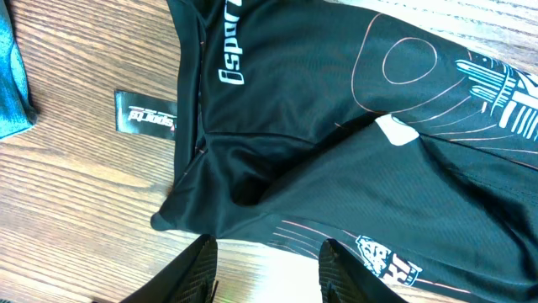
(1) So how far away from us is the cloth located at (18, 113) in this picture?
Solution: 18.1 cm.
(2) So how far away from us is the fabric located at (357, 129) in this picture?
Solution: 16.9 cm.
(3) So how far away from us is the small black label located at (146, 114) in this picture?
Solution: 19.0 cm.
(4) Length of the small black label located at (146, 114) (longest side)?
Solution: 4.4 cm.
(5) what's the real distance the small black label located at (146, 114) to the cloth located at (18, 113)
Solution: 8.3 cm.
